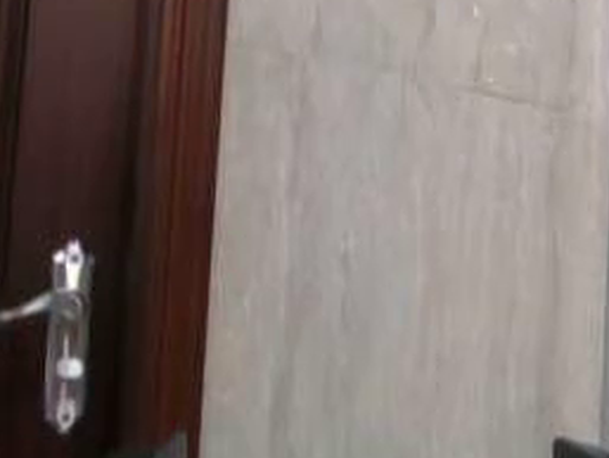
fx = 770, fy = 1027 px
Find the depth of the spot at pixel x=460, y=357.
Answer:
Looks like 84.4 centimetres.
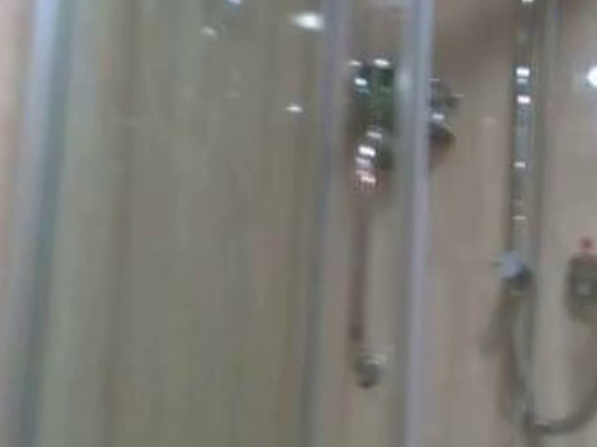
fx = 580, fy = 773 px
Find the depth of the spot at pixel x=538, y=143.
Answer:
Looks like 117.7 centimetres.
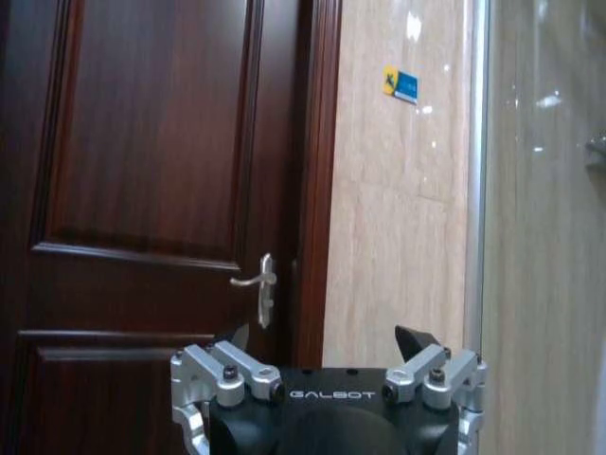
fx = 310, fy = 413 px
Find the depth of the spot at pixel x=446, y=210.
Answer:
Looks like 93.9 centimetres.
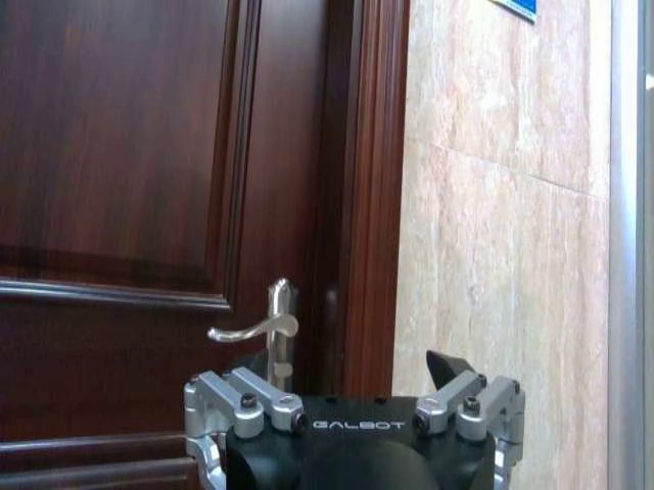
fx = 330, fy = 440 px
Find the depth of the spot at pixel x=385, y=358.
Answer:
Looks like 41.4 centimetres.
